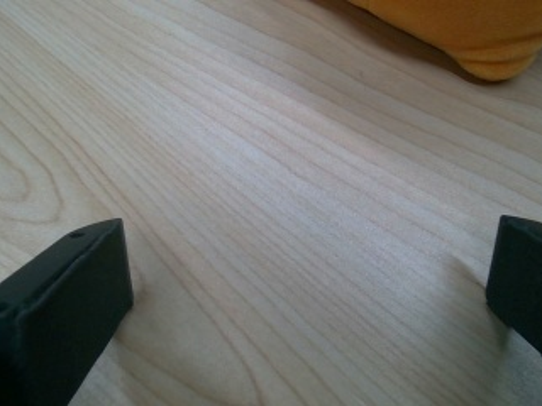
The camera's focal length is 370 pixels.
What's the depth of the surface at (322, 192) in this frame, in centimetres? Estimated at 11.0 cm.
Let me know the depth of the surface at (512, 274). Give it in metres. Roughly 0.075 m from the viewpoint.
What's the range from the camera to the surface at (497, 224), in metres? Around 0.104 m.
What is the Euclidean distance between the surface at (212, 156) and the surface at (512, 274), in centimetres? Looks like 8.5 cm.
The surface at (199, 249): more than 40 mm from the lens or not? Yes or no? yes
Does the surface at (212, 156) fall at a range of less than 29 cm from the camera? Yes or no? yes
